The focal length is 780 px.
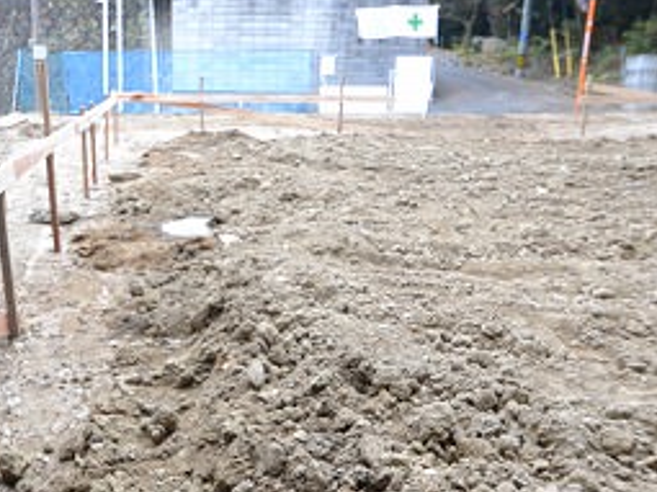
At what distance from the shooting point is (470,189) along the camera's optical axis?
22.6 feet

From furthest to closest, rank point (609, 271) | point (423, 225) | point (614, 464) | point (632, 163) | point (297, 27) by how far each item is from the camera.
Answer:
point (297, 27), point (632, 163), point (423, 225), point (609, 271), point (614, 464)

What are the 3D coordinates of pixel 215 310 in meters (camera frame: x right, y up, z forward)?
(-0.60, -0.33, 3.94)

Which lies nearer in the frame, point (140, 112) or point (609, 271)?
point (609, 271)

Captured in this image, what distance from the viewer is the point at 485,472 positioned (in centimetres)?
240

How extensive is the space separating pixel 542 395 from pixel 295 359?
0.92 meters

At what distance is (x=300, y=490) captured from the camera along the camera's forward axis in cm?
240

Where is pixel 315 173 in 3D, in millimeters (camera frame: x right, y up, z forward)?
(-168, 649, 7284)

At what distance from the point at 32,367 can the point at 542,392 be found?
2.38m

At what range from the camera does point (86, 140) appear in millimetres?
7273

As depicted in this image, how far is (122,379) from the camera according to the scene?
138 inches

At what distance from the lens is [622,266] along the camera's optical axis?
4.67 m

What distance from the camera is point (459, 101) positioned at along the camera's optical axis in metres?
22.6

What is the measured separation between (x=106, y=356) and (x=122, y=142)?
7.70m

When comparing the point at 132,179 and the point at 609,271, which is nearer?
the point at 609,271

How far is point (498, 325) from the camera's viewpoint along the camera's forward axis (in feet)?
11.4

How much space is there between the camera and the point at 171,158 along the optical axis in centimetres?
916

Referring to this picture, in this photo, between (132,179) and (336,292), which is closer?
(336,292)

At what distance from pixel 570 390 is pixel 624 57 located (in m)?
22.9

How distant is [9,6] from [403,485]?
64.3ft

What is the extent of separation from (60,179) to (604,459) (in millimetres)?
6833

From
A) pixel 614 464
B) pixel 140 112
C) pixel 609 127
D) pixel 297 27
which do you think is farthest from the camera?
pixel 297 27

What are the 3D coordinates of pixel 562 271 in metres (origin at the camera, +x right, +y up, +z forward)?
(1.25, -0.15, 4.58)
